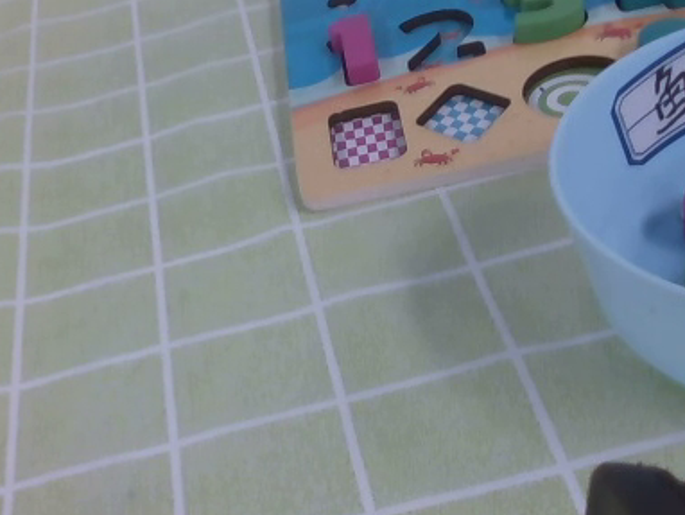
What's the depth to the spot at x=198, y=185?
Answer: roughly 441 mm
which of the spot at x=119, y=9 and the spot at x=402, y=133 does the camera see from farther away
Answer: the spot at x=119, y=9
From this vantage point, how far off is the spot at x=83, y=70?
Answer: roughly 531 mm
